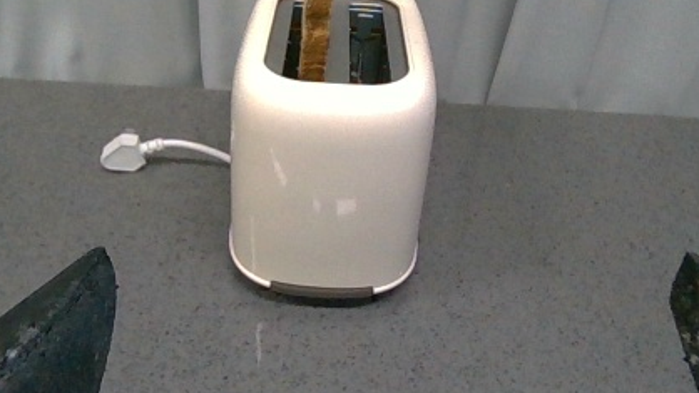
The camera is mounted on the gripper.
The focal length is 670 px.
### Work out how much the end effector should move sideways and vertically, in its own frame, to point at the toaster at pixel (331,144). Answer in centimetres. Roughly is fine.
The sideways and vertical offset from the gripper's axis to the toaster at pixel (331,144) is 1 centimetre left and 12 centimetres down.

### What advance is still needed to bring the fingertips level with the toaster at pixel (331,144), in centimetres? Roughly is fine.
The forward distance from the fingertips along the gripper's axis to the toaster at pixel (331,144) is 26 centimetres.

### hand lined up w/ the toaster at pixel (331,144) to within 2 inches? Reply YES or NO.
NO

